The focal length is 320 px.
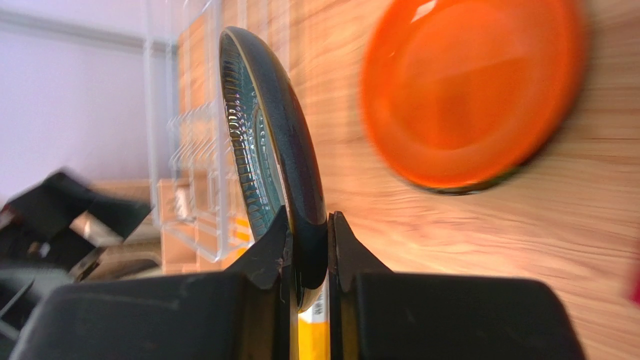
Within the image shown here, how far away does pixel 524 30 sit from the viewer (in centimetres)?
19.3

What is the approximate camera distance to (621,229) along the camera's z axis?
0.564 feet

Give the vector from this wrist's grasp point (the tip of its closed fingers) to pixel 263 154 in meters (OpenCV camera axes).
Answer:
(-0.032, -0.032, 0.053)

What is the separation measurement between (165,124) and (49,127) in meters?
0.244

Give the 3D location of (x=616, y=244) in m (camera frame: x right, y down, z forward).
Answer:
(0.164, 0.036, 0.174)

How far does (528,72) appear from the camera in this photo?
0.633 feet

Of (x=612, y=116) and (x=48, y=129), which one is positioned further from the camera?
(x=48, y=129)

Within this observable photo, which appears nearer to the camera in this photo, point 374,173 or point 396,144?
point 396,144

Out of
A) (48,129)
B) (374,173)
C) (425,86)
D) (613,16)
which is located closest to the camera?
(613,16)

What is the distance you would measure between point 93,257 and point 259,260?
341 millimetres

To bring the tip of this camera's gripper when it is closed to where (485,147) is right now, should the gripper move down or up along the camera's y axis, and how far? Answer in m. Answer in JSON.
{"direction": "up", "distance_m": 0.038}

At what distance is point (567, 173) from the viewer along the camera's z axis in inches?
7.45

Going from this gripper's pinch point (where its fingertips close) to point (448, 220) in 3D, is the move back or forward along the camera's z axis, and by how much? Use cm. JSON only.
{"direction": "forward", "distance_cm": 10.1}

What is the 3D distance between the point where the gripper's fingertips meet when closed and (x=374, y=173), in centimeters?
17.1

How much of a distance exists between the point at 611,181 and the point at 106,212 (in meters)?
0.415

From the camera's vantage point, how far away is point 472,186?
0.235 m

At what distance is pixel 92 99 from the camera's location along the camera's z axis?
0.761 meters

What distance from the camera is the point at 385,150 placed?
262mm

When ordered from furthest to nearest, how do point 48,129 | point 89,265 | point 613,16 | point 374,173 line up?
point 48,129
point 89,265
point 374,173
point 613,16

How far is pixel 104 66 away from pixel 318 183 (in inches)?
34.66

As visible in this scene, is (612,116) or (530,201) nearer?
(612,116)

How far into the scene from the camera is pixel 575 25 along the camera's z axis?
17.9cm

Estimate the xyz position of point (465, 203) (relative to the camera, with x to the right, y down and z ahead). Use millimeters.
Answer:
(111, 18, 239)

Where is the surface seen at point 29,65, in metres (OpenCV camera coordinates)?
(-0.620, -0.245, 0.691)

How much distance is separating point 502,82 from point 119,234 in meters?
0.379

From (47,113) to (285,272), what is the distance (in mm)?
885

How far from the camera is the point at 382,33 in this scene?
0.259m
